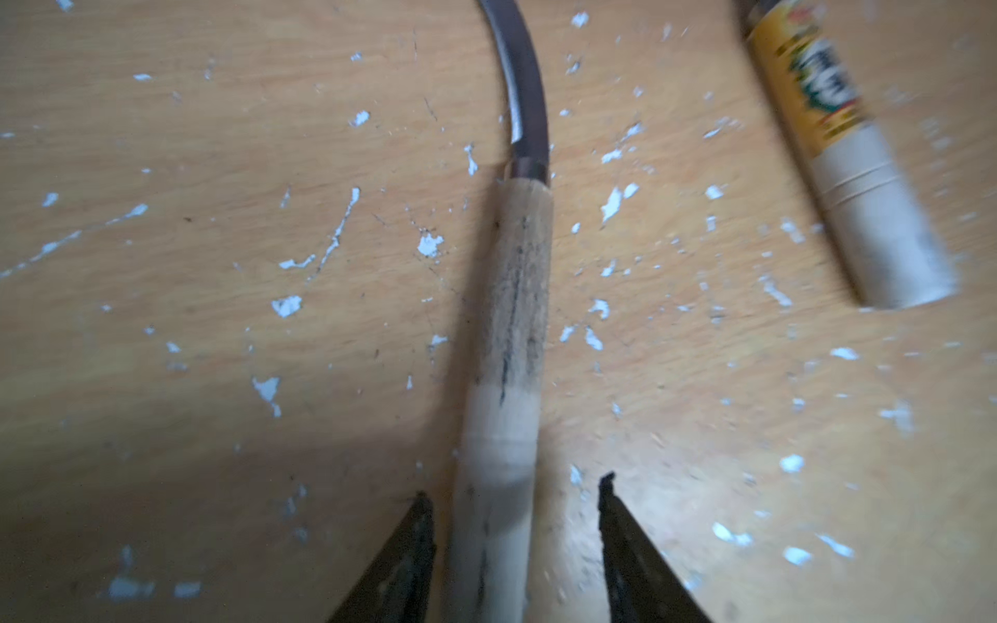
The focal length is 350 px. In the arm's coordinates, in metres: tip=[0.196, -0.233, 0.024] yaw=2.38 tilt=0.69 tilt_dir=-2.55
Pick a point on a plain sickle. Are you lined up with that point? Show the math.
Plain sickle: pixel (513, 302)
Spot straight below the gripper: (511, 513)
Error right in the picture ~ 0.001 m
Error up in the picture ~ 0.055 m
Picture right, in the arm's axes = (cos(yaw), sin(yaw)) = (cos(2.38), sin(2.38)) = (-0.724, 0.690)
Picture up, in the arm's axes = (-sin(yaw), cos(yaw)) = (-0.690, -0.724)
Move = error right * picture right + error up * picture up = 0.001 * (-0.724, 0.690) + 0.055 * (-0.690, -0.724) = (-0.039, -0.039) m
Goal = tip + move = (0.196, -0.233) + (-0.039, -0.039) = (0.157, -0.272) m
Length of the move = sqrt((-0.039)**2 + (-0.039)**2) = 0.055 m
Lined up (within 0.02 m)? 0.055 >= 0.02, so no
